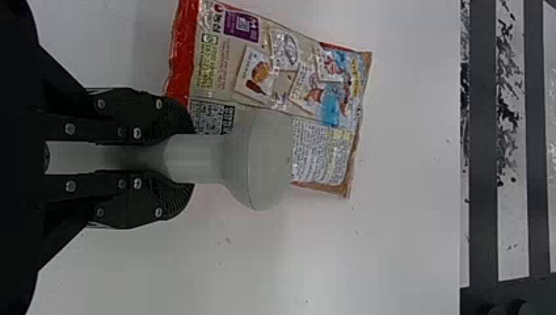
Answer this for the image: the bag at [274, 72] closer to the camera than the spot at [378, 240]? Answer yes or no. Yes.
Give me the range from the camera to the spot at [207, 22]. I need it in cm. 22.1 cm.
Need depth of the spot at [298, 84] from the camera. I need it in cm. 25.8 cm.
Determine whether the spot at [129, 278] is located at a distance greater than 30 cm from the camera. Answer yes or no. No.
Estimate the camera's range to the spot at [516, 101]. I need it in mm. 2087 mm.
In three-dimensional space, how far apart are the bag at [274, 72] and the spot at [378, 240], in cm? 25.2 cm.
